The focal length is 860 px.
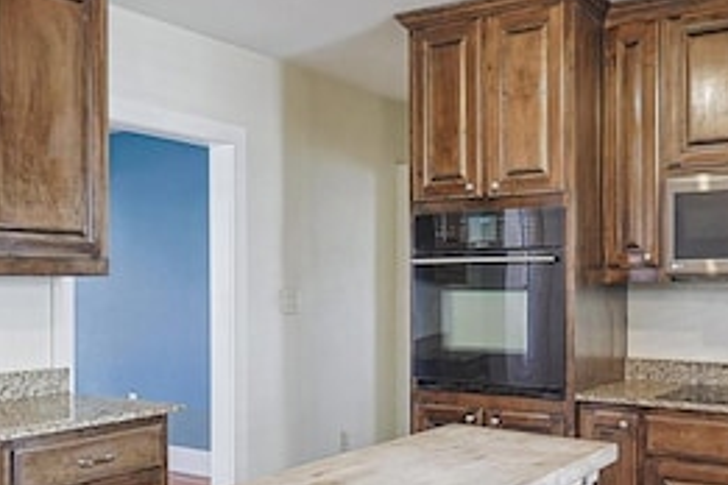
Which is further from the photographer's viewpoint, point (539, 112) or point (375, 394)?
point (375, 394)

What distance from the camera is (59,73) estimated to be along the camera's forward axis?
3.01m

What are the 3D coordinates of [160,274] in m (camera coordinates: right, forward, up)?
(-1.39, 5.92, -0.23)

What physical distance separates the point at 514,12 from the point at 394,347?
2480 millimetres

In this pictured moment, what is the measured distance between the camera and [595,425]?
3216 millimetres

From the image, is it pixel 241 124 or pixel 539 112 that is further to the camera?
pixel 241 124

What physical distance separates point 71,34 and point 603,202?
6.93ft

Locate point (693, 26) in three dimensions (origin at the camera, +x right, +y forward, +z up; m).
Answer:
(1.28, 3.36, 0.83)

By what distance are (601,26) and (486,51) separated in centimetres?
49

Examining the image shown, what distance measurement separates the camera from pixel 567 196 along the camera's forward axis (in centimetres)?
328

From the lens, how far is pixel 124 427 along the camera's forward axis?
9.29ft

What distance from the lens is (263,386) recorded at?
4.18m

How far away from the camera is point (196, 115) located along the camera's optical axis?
3927 millimetres

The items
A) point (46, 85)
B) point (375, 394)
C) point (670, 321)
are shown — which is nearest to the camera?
point (46, 85)

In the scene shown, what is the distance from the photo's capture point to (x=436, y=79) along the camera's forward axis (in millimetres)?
3649

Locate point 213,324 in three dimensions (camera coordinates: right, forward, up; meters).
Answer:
(-0.71, 4.08, -0.40)

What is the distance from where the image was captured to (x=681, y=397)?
127 inches

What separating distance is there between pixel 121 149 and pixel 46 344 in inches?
119

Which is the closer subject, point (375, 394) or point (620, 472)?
point (620, 472)

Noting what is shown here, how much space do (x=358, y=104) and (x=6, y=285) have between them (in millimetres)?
2418

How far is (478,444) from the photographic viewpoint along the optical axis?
2319 millimetres

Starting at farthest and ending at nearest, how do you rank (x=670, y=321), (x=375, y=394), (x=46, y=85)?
(x=375, y=394) > (x=670, y=321) > (x=46, y=85)

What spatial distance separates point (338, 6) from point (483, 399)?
5.65ft
